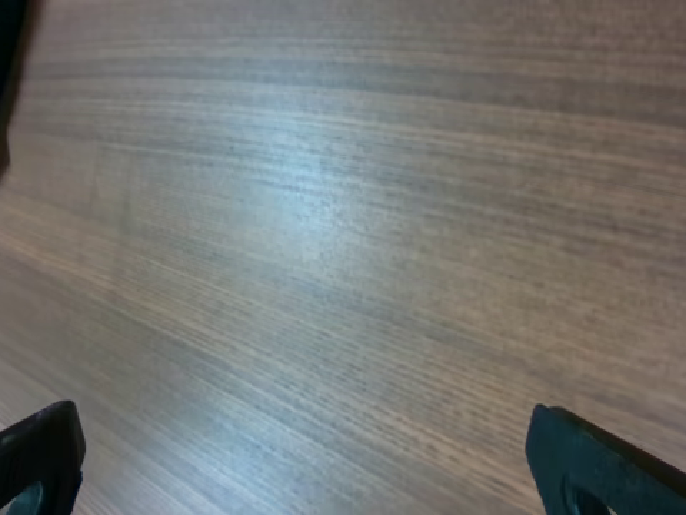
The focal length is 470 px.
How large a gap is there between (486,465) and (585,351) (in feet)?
0.197

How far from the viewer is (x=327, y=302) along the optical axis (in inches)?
8.82

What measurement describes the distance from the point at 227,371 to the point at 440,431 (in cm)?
11.7

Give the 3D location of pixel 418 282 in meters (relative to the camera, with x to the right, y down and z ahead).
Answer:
(0.032, 0.011, 0.205)

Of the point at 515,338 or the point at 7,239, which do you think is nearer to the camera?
the point at 515,338

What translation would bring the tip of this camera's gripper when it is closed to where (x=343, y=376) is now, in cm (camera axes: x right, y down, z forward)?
(0.6, 2.2, 12.5)

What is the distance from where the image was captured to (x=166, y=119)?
10.97 inches

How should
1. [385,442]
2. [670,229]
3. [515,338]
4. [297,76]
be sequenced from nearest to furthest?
[670,229]
[515,338]
[385,442]
[297,76]

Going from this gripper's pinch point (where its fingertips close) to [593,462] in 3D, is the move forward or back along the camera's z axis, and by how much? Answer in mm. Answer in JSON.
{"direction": "back", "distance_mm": 17}

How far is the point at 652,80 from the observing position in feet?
0.554

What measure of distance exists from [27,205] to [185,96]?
177 mm

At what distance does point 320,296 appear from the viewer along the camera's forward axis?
0.741ft

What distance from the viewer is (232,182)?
25.3 cm

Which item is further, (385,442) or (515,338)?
(385,442)

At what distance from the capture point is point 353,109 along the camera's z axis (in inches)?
8.71

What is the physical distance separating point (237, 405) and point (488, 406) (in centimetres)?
12.9

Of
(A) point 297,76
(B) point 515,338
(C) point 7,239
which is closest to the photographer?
(B) point 515,338

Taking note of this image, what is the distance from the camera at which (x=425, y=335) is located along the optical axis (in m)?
0.203

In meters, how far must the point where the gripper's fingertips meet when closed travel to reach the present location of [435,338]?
0.115

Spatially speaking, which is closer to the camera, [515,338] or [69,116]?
[515,338]

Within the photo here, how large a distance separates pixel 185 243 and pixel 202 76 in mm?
99

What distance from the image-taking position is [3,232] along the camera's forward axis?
14.18 inches

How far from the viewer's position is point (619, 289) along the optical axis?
0.171 meters

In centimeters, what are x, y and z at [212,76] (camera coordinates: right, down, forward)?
(-7.6, -10.4, 26.2)

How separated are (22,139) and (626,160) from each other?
0.405 metres

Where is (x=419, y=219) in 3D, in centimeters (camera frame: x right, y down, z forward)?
(3.3, -1.7, 20.5)

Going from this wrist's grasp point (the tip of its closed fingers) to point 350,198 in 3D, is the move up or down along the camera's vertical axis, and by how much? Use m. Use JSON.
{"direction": "up", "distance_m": 0.063}
